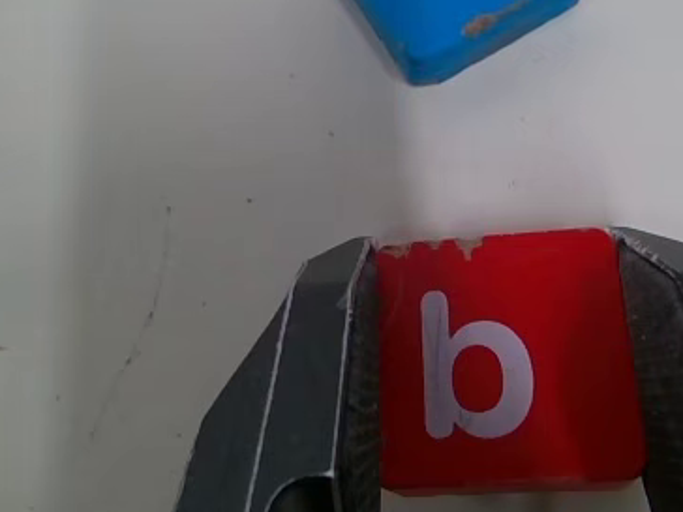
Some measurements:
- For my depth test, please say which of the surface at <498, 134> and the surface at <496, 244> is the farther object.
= surface at <498, 134>
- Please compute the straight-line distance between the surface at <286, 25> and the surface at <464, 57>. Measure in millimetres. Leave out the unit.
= 33
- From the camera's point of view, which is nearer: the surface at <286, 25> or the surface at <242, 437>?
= surface at <242, 437>
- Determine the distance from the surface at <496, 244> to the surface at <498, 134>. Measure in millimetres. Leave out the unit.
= 28
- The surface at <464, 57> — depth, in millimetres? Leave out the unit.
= 116
